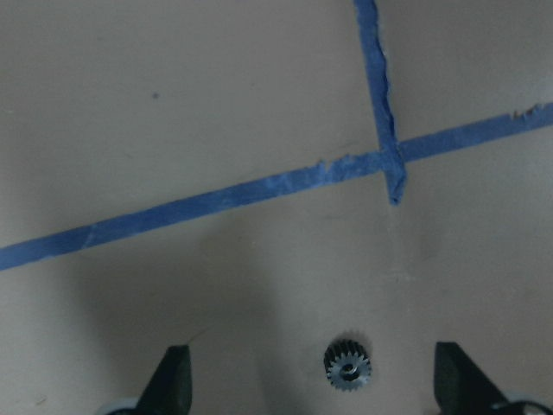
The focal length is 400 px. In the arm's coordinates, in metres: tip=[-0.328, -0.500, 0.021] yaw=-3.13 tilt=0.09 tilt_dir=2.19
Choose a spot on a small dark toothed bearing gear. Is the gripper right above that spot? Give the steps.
Small dark toothed bearing gear: at (348, 369)
Going straight down, the gripper lands at: (301, 315)
Gap right in the picture ≈ 0.022 m
Gap up in the picture ≈ -0.027 m
Picture right, in the arm's axes = (cos(yaw), sin(yaw)) = (cos(-3.13), sin(-3.13)) = (-1.000, -0.012)
Picture up, in the arm's axes = (-sin(yaw), cos(yaw)) = (0.012, -1.000)
Move = gap right × picture right + gap up × picture up = 0.022 × (-1.000, -0.012) + (-0.027) × (0.012, -1.000) = (-0.022, 0.027) m
Target = tip + move = (-0.328, -0.500) + (-0.022, 0.027) = (-0.350, -0.473) m
Length of the move = √((-0.022)² + 0.027²) = 0.035 m
Lined up (within 0.02 m)? 0.035 ≥ 0.02, so no
